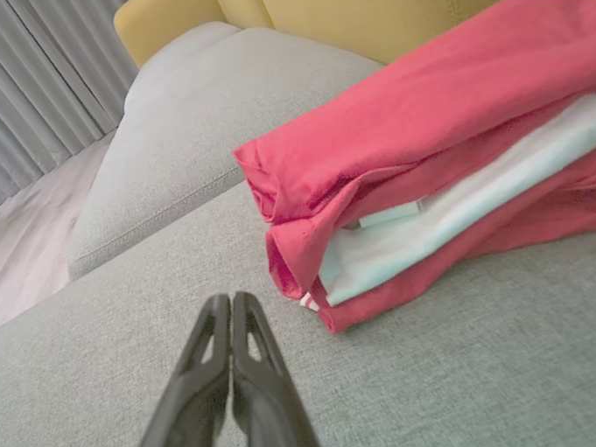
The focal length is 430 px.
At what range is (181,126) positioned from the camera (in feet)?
2.332

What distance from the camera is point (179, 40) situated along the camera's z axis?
2222 mm

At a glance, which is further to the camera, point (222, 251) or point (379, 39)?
point (379, 39)

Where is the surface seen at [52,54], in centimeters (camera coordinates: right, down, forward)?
(-182.6, -127.7, 311.2)

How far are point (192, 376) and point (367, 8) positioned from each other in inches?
27.27

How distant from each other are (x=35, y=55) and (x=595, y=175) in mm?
3776

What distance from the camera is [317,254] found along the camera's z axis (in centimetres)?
18.4

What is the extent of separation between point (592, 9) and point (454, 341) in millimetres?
177

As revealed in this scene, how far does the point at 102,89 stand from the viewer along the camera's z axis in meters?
3.303

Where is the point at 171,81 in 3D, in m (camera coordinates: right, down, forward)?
(-0.338, -0.380, 1.162)

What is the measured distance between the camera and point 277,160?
9.32 inches

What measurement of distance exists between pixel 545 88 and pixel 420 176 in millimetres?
53

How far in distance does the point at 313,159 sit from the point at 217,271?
0.333 ft

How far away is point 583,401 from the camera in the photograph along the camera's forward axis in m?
0.142

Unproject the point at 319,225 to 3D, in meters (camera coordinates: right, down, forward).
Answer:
(0.008, 0.001, 0.181)

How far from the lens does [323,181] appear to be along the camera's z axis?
7.97 inches

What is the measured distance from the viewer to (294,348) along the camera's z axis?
0.197 meters

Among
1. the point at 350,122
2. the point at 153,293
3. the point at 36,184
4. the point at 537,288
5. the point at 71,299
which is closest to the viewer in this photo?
the point at 537,288

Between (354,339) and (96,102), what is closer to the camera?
(354,339)

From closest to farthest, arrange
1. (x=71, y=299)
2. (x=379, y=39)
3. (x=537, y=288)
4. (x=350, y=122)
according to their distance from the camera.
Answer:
(x=537, y=288), (x=350, y=122), (x=71, y=299), (x=379, y=39)

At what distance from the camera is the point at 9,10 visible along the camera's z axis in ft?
9.615

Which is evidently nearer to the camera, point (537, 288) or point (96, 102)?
point (537, 288)

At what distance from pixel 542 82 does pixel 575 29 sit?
2.55 inches
